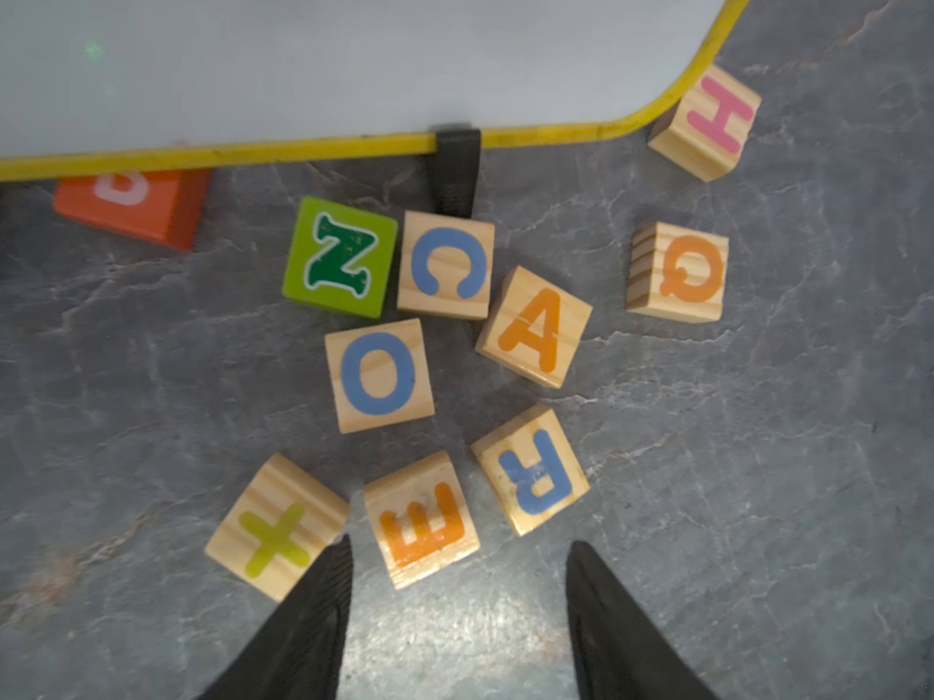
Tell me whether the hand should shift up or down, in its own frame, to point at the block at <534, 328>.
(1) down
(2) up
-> (2)
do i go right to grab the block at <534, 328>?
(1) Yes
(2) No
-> (1)
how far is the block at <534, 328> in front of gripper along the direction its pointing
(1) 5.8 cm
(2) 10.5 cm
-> (1)
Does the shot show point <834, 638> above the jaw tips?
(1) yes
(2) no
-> (2)
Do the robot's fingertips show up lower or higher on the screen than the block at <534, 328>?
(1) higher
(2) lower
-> (2)
